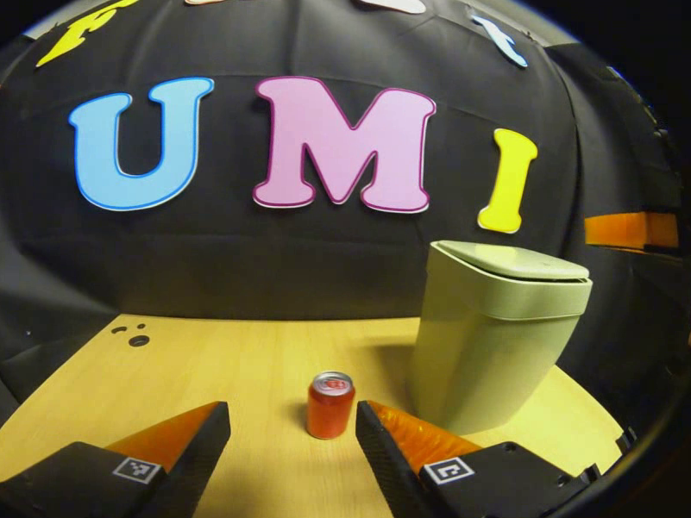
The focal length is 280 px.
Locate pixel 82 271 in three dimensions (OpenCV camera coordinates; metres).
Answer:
(-0.664, 0.015, 0.478)

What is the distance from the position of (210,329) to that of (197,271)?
18.3 cm

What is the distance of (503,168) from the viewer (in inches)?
22.50

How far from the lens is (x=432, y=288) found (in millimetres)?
387

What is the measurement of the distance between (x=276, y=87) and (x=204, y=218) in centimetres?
33.8

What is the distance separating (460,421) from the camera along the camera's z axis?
0.304 meters

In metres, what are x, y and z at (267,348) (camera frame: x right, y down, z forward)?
(-0.168, 0.224, 0.571)

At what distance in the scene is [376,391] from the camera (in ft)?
1.480

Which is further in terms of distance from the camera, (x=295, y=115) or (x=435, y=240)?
(x=435, y=240)

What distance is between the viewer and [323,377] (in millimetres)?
335

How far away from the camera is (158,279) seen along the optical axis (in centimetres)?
54.7

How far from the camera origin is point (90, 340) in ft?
1.556

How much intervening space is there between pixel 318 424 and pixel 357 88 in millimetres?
660

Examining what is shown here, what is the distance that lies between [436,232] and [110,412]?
76.4 cm

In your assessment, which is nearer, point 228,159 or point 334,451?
point 334,451

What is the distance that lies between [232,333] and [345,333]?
0.280 metres

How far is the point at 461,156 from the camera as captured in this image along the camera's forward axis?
1.791 ft

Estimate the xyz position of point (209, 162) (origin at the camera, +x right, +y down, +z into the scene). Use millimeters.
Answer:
(-253, -220, 466)

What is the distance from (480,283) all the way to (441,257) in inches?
3.85

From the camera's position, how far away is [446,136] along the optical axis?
20.63 inches

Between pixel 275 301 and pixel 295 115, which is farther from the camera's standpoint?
pixel 275 301
